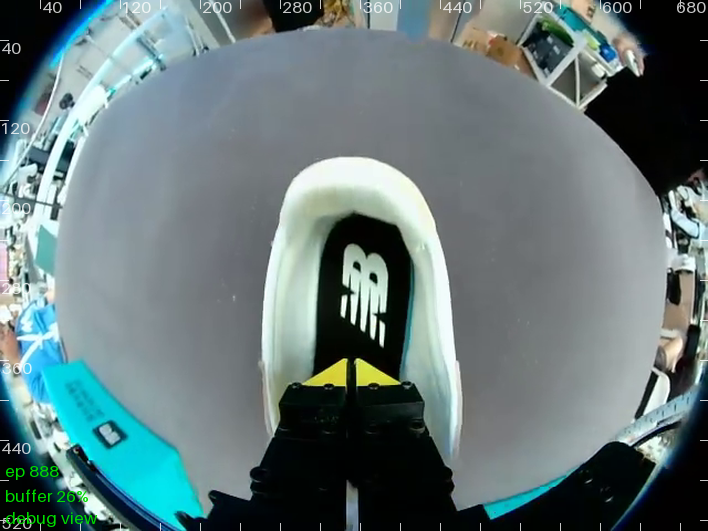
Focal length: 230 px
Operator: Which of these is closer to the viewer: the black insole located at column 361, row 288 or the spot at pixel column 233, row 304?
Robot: black insole located at column 361, row 288
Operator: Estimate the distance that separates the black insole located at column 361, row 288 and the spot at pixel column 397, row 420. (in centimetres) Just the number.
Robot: 8.2
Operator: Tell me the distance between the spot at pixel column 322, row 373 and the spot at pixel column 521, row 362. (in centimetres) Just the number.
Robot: 19.6
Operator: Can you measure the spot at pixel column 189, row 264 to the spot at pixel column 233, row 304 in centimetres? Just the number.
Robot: 6.6
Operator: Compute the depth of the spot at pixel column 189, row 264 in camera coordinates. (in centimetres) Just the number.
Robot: 19.0
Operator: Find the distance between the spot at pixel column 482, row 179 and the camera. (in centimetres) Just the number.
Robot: 17.8
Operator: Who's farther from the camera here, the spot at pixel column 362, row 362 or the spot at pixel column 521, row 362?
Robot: spot at pixel column 521, row 362
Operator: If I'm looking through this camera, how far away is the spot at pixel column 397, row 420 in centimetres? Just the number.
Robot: 6.9
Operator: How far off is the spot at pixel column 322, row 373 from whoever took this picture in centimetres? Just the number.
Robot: 9.5
